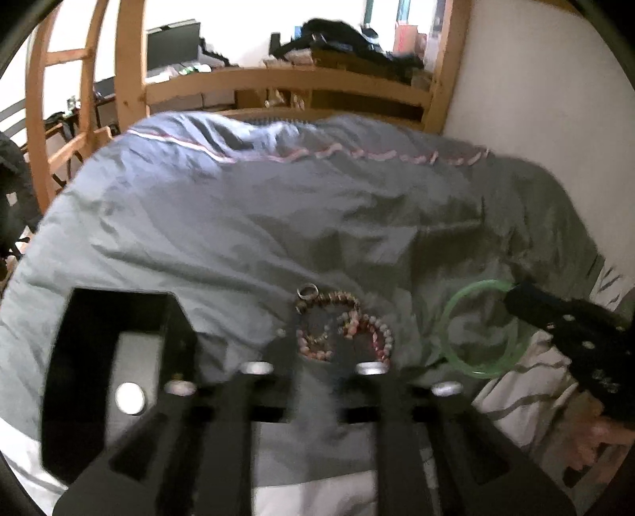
Query: Roughly how far is the point at (331, 259) from the point at (285, 187) in the actual scene, in cm?
Result: 15.2
Query: Report the point-to-point distance between the point at (145, 349) and the point at (378, 137). (in cm)
Result: 58.1
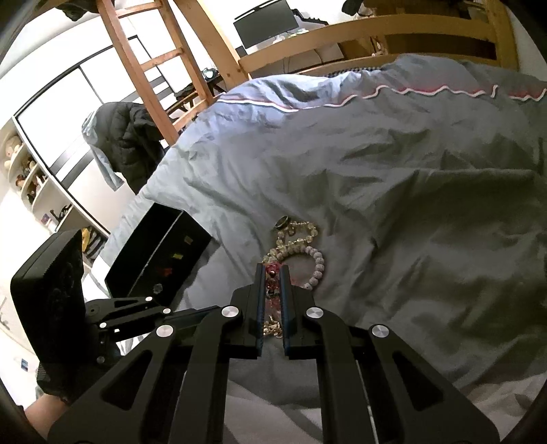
Query: Roughly how far is the point at (429, 219) from the point at (298, 56) in the actual scene, in cm?
Result: 194.5
Query: Report the point-to-point distance between the point at (411, 225) and the point at (285, 184). (in cm)
Result: 17.1
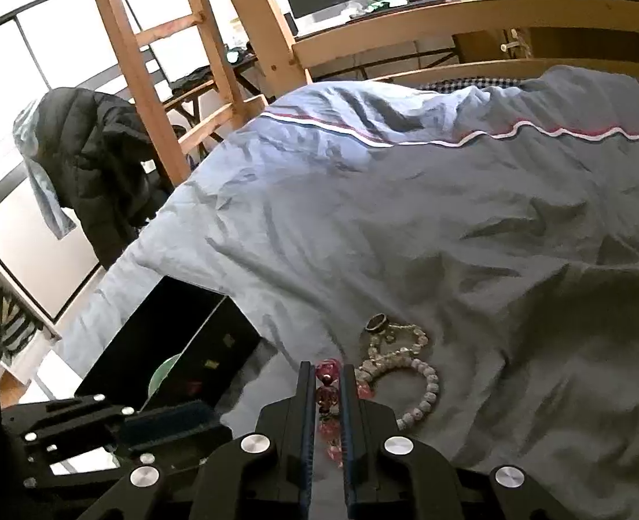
Query: Roughly how far is the point at (63, 84) from the point at (36, 366) in the actual scene, in cm?
Result: 175.8
Query: Report the point-to-point distance between the point at (407, 229) and the point at (521, 453). (in cm)
Result: 22.4
